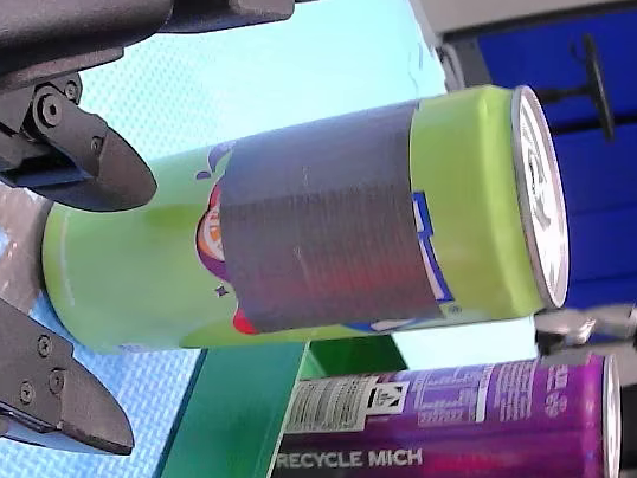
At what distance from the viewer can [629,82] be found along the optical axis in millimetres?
2380

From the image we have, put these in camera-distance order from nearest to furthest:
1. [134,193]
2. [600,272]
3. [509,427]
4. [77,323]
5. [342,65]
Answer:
[134,193], [77,323], [509,427], [342,65], [600,272]

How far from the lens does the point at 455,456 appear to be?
27.8cm

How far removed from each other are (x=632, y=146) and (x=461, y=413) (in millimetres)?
2536

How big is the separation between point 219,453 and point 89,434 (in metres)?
0.127

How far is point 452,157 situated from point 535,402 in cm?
13.3

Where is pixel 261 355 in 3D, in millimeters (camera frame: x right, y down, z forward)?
(-20, 41, 282)

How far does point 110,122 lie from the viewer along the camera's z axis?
267 mm

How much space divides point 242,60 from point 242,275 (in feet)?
0.607

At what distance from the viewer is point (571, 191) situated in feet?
9.097

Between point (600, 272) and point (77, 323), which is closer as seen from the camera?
point (77, 323)

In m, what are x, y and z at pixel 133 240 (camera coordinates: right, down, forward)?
(-0.049, 0.000, 0.208)

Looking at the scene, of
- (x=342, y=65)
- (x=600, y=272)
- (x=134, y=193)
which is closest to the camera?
(x=134, y=193)

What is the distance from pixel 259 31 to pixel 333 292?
0.727ft

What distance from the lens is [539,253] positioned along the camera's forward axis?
0.561 ft

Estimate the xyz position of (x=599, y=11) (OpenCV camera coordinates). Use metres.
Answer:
(0.905, -0.719, 2.240)

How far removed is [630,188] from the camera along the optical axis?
2682 mm

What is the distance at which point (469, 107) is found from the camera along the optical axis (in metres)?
0.179

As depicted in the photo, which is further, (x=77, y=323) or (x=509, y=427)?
(x=509, y=427)

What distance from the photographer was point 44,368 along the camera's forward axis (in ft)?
0.401

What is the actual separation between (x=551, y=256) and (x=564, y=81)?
243.1cm

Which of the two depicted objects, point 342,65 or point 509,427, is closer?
point 509,427

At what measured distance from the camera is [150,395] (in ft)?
0.877
